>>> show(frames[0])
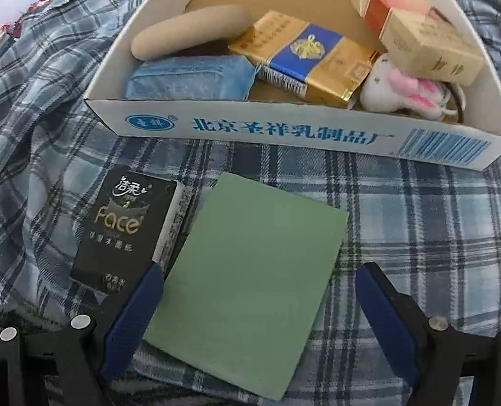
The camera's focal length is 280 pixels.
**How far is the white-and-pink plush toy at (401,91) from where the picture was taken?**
12.6 centimetres

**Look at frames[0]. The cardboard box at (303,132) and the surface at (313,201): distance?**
3.4 centimetres

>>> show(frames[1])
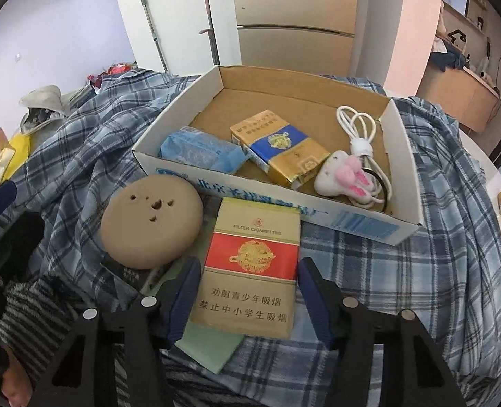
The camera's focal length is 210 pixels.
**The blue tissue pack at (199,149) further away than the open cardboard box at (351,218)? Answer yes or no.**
yes

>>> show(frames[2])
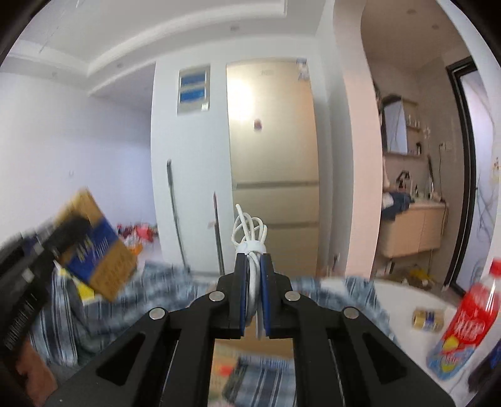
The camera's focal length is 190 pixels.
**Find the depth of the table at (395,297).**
35.5 centimetres

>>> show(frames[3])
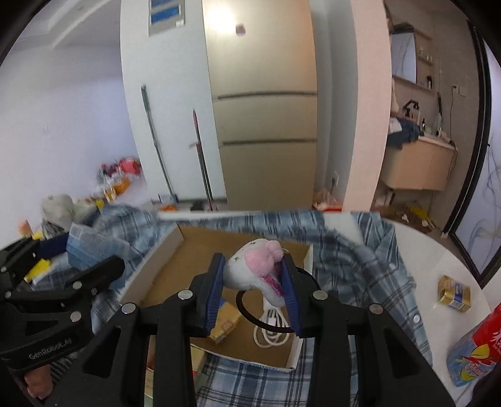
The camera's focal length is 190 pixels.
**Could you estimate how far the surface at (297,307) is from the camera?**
7.2 centimetres

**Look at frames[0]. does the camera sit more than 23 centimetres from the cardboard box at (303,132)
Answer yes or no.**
no

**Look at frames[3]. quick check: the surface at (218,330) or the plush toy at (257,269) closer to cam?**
the plush toy at (257,269)

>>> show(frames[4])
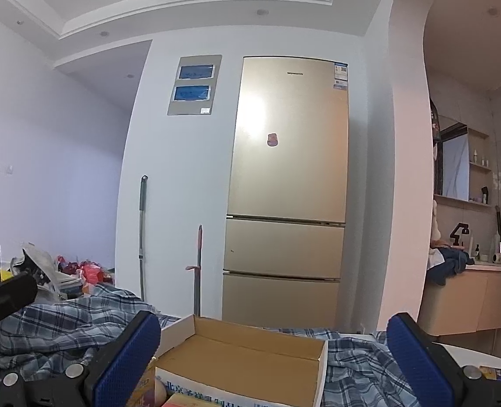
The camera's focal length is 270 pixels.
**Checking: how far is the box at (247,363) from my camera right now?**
34.5 centimetres

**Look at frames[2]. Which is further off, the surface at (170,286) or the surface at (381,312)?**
the surface at (170,286)

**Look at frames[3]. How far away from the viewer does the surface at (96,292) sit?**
8.6 centimetres

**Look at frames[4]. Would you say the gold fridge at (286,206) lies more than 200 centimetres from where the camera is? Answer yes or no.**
no

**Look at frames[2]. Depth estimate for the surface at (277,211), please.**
112.2 centimetres

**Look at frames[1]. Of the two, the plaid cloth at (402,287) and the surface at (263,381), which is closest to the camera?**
the surface at (263,381)

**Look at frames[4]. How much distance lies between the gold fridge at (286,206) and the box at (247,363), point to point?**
84.2 centimetres

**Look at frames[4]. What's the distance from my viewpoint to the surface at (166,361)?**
32.6 centimetres

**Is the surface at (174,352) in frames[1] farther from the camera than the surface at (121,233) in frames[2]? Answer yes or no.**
no

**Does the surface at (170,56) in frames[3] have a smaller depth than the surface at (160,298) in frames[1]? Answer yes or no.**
no

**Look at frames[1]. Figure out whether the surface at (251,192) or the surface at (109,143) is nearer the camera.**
the surface at (251,192)

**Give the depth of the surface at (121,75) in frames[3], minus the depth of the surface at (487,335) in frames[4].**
85.0 centimetres

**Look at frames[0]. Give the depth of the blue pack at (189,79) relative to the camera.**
14.2 centimetres

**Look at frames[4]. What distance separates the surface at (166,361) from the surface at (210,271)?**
136.0 centimetres

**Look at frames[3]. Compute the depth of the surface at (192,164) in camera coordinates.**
157.3 centimetres

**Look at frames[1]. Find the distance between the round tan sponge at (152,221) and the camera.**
13.2 centimetres

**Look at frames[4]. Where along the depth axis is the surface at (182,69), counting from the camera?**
179.7 centimetres

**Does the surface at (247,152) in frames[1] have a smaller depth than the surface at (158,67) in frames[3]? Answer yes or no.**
yes

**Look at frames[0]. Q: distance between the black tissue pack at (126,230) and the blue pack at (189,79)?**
8.6 centimetres

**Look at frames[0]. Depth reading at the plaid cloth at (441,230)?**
12.3 centimetres

